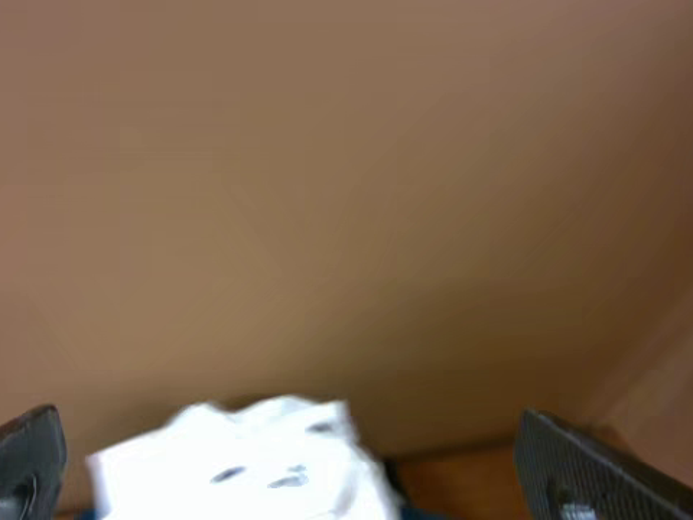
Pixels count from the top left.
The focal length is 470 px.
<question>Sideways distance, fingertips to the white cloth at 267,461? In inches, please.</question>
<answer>I need to move sideways to line up with the white cloth at 267,461, and the move is 0.7in to the left.</answer>
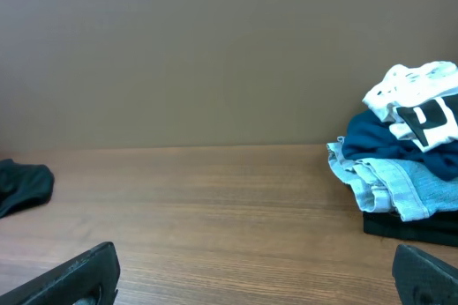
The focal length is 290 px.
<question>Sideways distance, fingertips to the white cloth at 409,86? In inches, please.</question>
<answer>I need to move sideways to line up with the white cloth at 409,86, and the move is 8.6in to the right.</answer>
